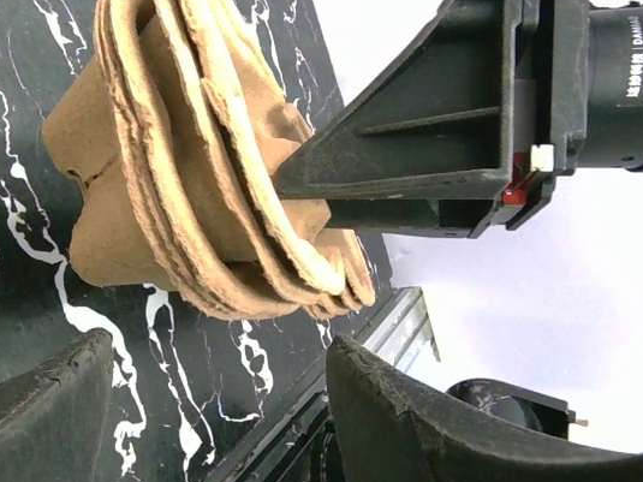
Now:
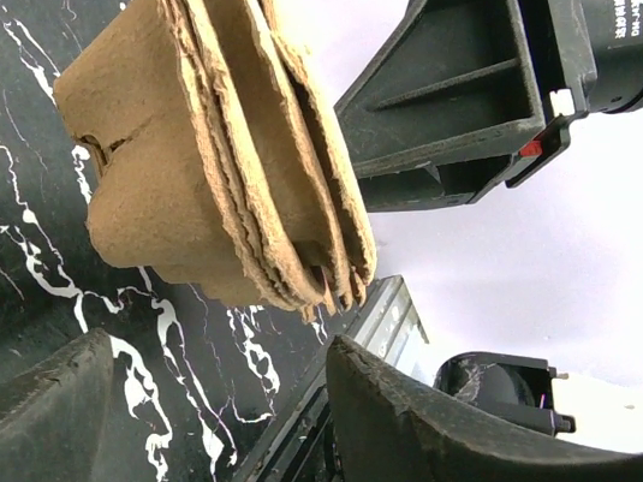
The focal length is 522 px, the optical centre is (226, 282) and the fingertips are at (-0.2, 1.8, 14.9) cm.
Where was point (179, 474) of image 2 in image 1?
[148, 467]
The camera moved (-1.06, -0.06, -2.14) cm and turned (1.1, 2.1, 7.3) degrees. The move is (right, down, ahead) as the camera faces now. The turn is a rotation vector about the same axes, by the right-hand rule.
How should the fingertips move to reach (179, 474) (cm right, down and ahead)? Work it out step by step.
Match in image 1: (148, 467)
Lens distortion: small
Corrected for the turn = (148, 467) rotated by (-1.1, -2.1, -7.3) degrees = (153, 489)
Parallax in x = 153 − 179 = -26 px
Pixels from centre = 153 − 226 = -73 px
Depth = (focal length × move right − pixels from centre × move ahead) / parallax = (522 × (-1.06) − (-73) × (-2.14)) / (-26) = (-553.32 − 156.22) / (-26) = -709.54 / (-26) = 27.3 cm
Right of the camera = (x − centre x) × depth / focal length = (179 − 226) × 27.3 / 522 = -2.5 cm
Down from the camera = (y − centre y) × depth / focal length = (474 − 282) × 27.3 / 522 = 10.0 cm
Offset = (right, down, depth) − fingertips = (-2.5, 10.0, 27.3) − (-0.2, 1.8, 14.9) = (-2.3, 8.2, 12.4) cm
Would the fingertips close on that exact spot? no
